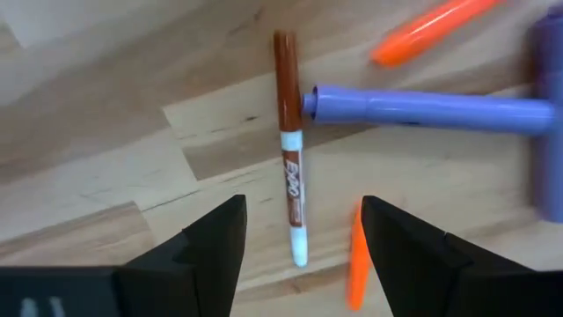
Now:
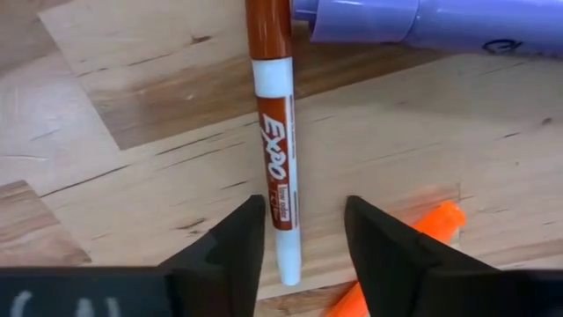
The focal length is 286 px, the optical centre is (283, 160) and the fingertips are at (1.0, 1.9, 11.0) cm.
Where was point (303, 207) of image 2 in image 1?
[309, 213]
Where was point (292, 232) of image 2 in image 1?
[302, 230]
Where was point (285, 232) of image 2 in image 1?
[297, 230]
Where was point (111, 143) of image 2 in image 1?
[191, 176]
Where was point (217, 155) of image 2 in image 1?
[256, 182]
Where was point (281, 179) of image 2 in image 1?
[296, 195]
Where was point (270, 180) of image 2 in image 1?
[289, 196]
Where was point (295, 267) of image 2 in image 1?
[305, 252]
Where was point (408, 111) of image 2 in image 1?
[368, 154]
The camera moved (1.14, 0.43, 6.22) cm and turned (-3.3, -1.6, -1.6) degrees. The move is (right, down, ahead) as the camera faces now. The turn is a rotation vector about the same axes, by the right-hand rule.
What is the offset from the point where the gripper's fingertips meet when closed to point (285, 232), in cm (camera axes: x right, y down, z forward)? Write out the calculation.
Same point in image 1: (297, 230)
Lens distortion: small
Without the rotation = (297, 230) rotated by (3.3, 1.6, 1.6) degrees = (303, 213)
Shift in y = 213 - 232 = -19 px
Pixels from centre = 213 - 160 = 53 px
Depth = (focal length · move down - pixels from centre · move ahead) / shift = (286 · 0.43 - 53 · 6.22) / (-19) = (122.98 - 329.66) / (-19) = -206.68 / (-19) = 10.9 cm
Right of the camera = (x - centre x) · depth / focal length = (285 - 283) · 10.9 / 286 = 0.1 cm
Down from the camera = (y - centre y) · depth / focal length = (232 - 160) · 10.9 / 286 = 2.7 cm
Offset = (right, down, depth) - fingertips = (0.1, 2.7, 10.9) - (1.0, 1.9, 11.0) = (-0.9, 0.8, -0.1) cm
Between the fingers? yes
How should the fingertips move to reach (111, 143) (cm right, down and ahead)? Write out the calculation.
Same point in image 1: (191, 176)
Lens distortion: small
Without the rotation = (191, 176) rotated by (3.3, 1.6, 1.6) degrees = (200, 157)
Shift in x = 200 - 111 = 89 px
Pixels from centre = 200 - 283 = -83 px
Depth = (focal length · move right - pixels from centre · move ahead) / shift = (286 · 1.14 - (-83) · 6.22) / 89 = (326.04 - (-516.26)) / 89 = 842.3 / 89 = 9.5 cm
Right of the camera = (x - centre x) · depth / focal length = (111 - 283) · 9.5 / 286 = -5.7 cm
Down from the camera = (y - centre y) · depth / focal length = (143 - 160) · 9.5 / 286 = -0.6 cm
Offset = (right, down, depth) - fingertips = (-5.7, -0.6, 9.5) - (1.0, 1.9, 11.0) = (-6.7, -2.5, -1.5) cm
Between the fingers? no
